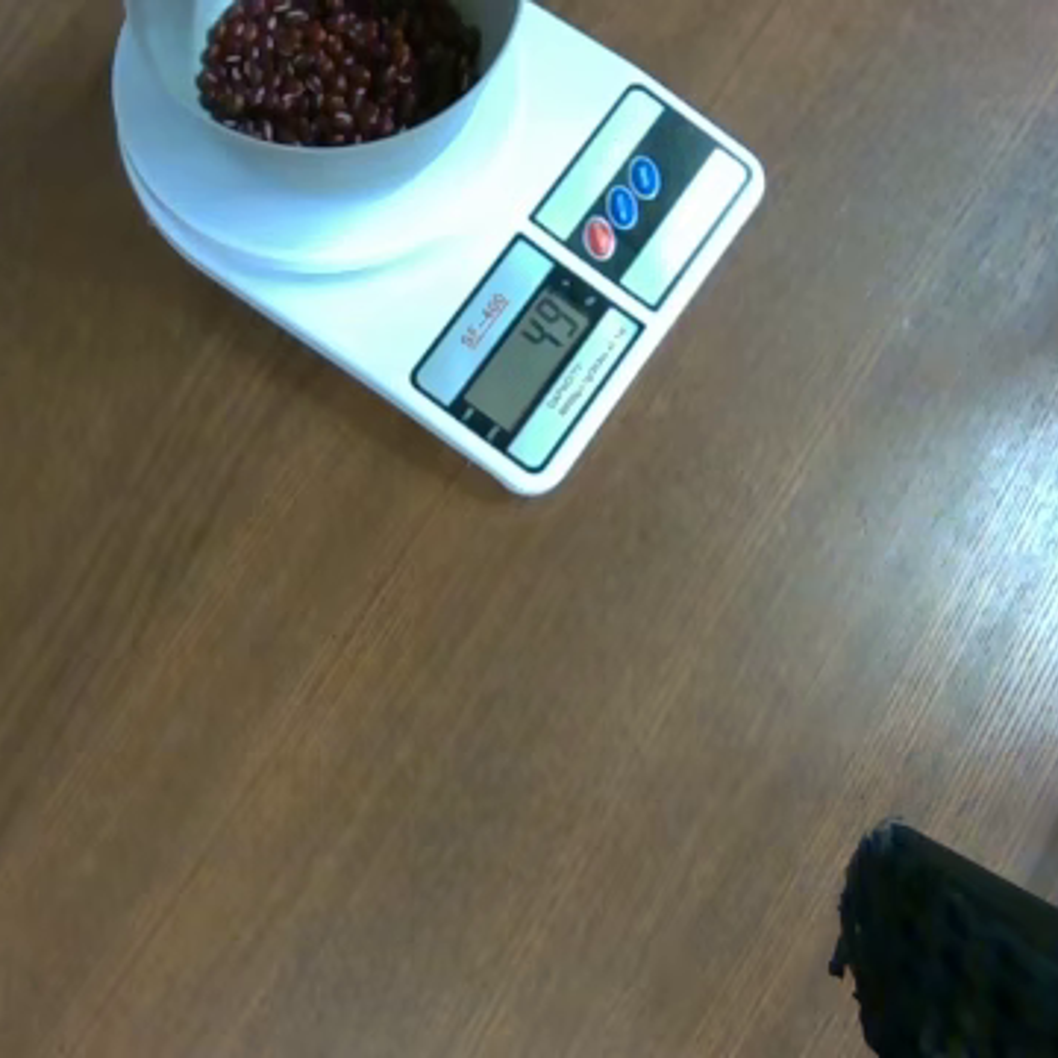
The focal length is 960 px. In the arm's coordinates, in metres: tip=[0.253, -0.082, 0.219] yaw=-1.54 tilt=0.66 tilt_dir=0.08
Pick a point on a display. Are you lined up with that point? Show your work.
Display: pixel (527, 357)
Where the gripper would land if lowered vertically: (441, 769)
Offset right in the image ≈ 0.029 m
Offset up in the image ≈ 0.139 m
Image right, in the arm's axes = (cos(yaw), sin(yaw)) = (cos(-1.54), sin(-1.54)) = (0.031, -1.000)
Image up, in the arm's axes = (-sin(yaw), cos(yaw)) = (1.000, 0.031)
Move = offset right × image right + offset up × image up = 0.029 × (0.031, -1.000) + 0.139 × (1.000, 0.031) = (0.140, -0.025) m
Target = tip + move = (0.253, -0.082) + (0.140, -0.025) = (0.393, -0.107) m
Distance to move = √(0.140² + (-0.025)²) = 0.142 m
Lined up (within 0.02 m)? 0.142 ≥ 0.02, so no
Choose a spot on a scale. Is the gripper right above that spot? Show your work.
Scale: pixel (489, 283)
Where the gripper would land if lowered vertically: (441, 769)
Offset right in the image ≈ 0.016 m
Offset up in the image ≈ 0.165 m
Image right, in the arm's axes = (cos(yaw), sin(yaw)) = (cos(-1.54), sin(-1.54)) = (0.031, -1.000)
Image up, in the arm's axes = (-sin(yaw), cos(yaw)) = (1.000, 0.031)
Move = offset right × image right + offset up × image up = 0.016 × (0.031, -1.000) + 0.165 × (1.000, 0.031) = (0.165, -0.011) m
Target = tip + move = (0.253, -0.082) + (0.165, -0.011) = (0.418, -0.093) m
Distance to move = √(0.165² + (-0.011)²) = 0.165 m
Lined up (within 0.02 m)? 0.165 ≥ 0.02, so no
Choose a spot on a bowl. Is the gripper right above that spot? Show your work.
Bowl: pixel (418, 148)
Where the gripper would land if lowered vertically: (441, 769)
Offset right in the image ≈ -0.006 m
Offset up in the image ≈ 0.183 m
Image right, in the arm's axes = (cos(yaw), sin(yaw)) = (cos(-1.54), sin(-1.54)) = (0.031, -1.000)
Image up, in the arm's axes = (-sin(yaw), cos(yaw)) = (1.000, 0.031)
Move = offset right × image right + offset up × image up = -0.006 × (0.031, -1.000) + 0.183 × (1.000, 0.031) = (0.183, 0.012) m
Target = tip + move = (0.253, -0.082) + (0.183, 0.012) = (0.436, -0.070) m
Distance to move = √(0.183² + 0.012²) = 0.183 m
Lined up (within 0.02 m)? 0.183 ≥ 0.02, so no
